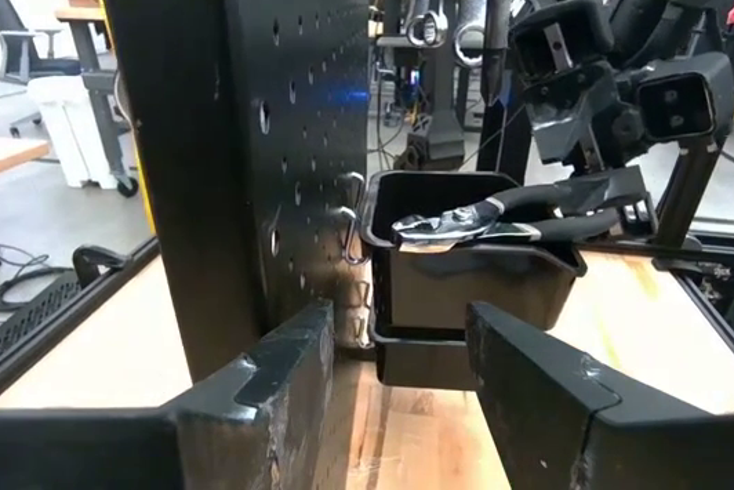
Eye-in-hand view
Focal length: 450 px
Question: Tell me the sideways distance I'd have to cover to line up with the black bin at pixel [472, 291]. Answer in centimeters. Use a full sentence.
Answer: The lateral move that lines the hand up with the black bin at pixel [472, 291] is 4.6 cm right.

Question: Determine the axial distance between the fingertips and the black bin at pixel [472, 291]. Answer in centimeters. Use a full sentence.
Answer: To be level with the black bin at pixel [472, 291], the gripper must still advance 11.6 cm.

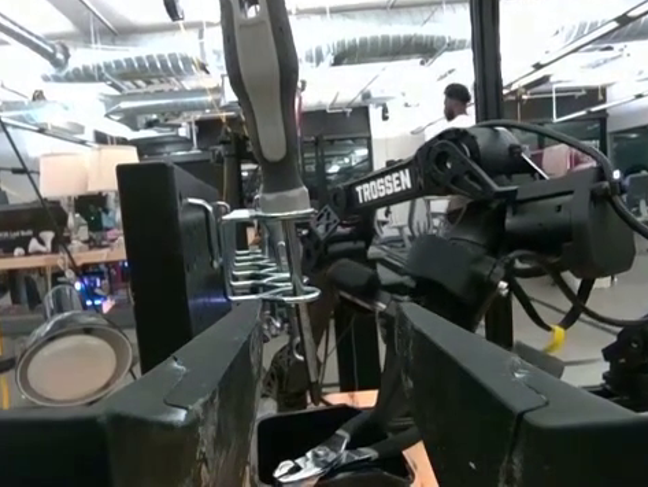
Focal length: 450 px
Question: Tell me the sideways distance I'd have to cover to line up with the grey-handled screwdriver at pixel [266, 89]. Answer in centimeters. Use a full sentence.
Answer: The lateral move that lines the hand up with the grey-handled screwdriver at pixel [266, 89] is 2.4 cm left.

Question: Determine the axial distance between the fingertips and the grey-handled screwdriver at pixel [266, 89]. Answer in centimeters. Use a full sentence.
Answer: To be level with the grey-handled screwdriver at pixel [266, 89], the gripper must still advance 10.9 cm.

